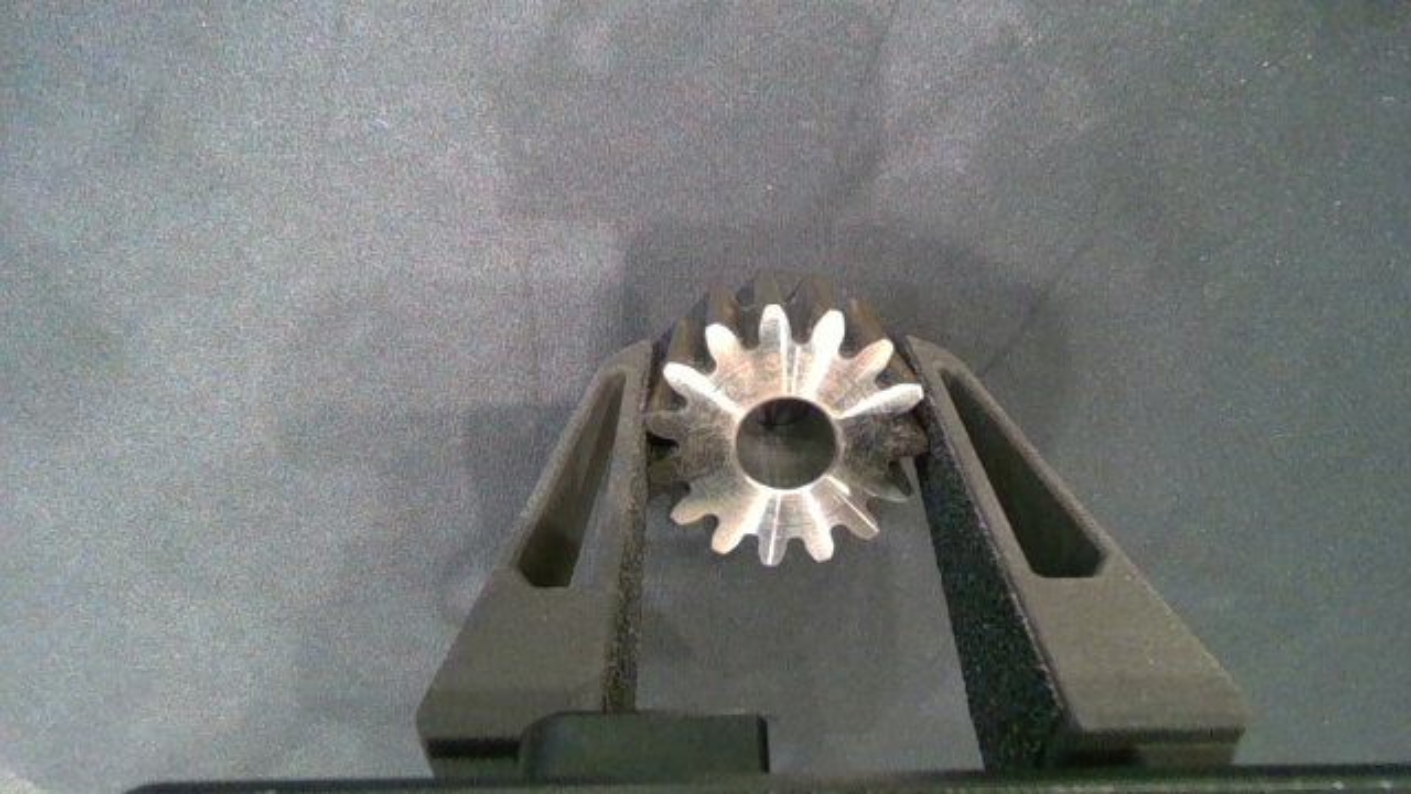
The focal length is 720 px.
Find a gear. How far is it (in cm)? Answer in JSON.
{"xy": [781, 455], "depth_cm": 10.9}
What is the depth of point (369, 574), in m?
0.147
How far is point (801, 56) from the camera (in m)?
0.107
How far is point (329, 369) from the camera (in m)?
0.128
